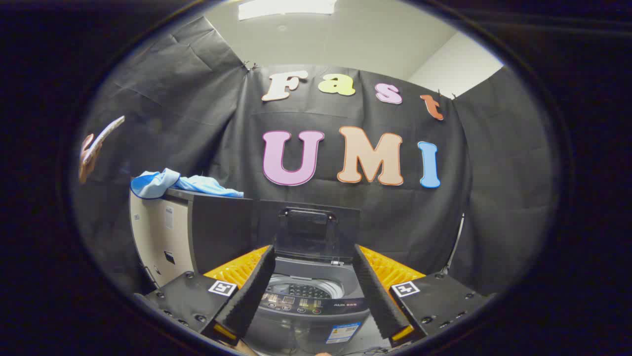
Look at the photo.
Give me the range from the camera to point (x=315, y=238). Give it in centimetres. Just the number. 51.8
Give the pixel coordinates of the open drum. (x=302, y=288)
